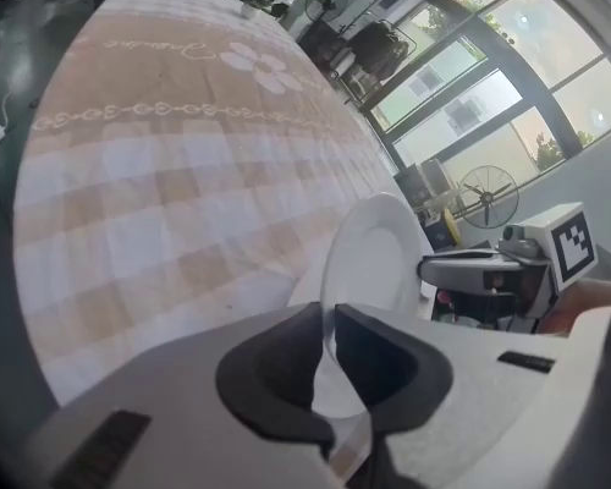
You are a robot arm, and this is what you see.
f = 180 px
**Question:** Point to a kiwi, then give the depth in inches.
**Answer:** This image doesn't seem to have a kiwi in it.

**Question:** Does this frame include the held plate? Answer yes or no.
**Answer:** Yes

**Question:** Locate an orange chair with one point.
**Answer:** I can't find the orange chair in this picture.

